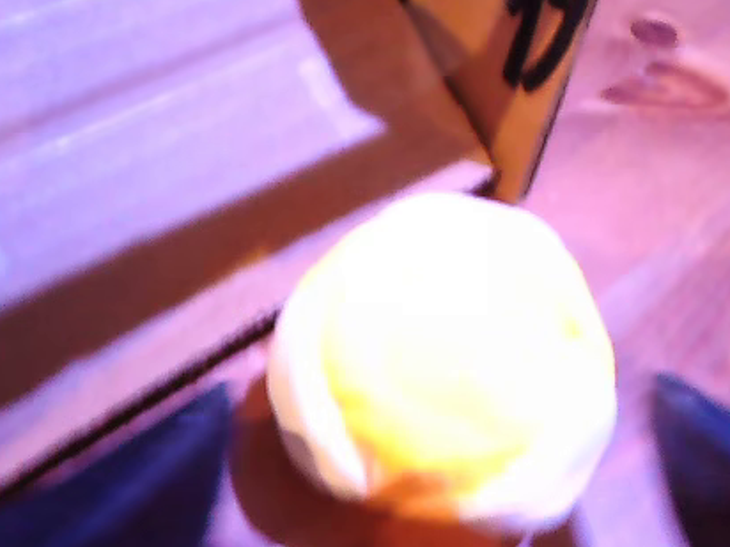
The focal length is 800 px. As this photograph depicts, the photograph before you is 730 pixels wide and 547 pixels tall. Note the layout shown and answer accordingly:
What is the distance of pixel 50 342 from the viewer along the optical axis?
0.153m

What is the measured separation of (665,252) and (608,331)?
0.030 metres

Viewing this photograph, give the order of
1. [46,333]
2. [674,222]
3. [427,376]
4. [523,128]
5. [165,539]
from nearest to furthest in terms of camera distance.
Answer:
[165,539] → [427,376] → [46,333] → [523,128] → [674,222]

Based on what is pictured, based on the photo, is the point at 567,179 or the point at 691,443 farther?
the point at 567,179

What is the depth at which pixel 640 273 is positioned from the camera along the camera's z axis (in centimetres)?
18.5

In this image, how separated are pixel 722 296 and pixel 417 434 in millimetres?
104

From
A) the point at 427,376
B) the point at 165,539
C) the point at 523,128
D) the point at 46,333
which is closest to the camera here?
the point at 165,539

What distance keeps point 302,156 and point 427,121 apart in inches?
1.26

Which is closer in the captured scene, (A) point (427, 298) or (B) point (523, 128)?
(A) point (427, 298)

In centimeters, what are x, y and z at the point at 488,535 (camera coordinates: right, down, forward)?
(2.2, 4.7, 14.7)

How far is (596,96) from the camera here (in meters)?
0.220

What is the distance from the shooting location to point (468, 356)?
0.396 feet

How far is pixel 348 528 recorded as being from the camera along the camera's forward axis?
14.6 centimetres

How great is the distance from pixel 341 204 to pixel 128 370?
0.056 m

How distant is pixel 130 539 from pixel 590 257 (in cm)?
13.1

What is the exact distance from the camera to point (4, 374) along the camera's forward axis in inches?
5.85

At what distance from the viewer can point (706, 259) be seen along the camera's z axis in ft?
0.622

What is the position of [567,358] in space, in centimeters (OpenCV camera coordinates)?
(3.1, 1.3, 12.3)

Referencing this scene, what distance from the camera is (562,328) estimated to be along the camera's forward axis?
12.5 cm

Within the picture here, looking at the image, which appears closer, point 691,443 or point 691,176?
point 691,443

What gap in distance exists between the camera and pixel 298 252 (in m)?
0.170

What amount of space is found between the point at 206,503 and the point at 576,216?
0.395 ft

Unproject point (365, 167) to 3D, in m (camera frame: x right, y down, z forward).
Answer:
(0.000, -0.024, 0.181)
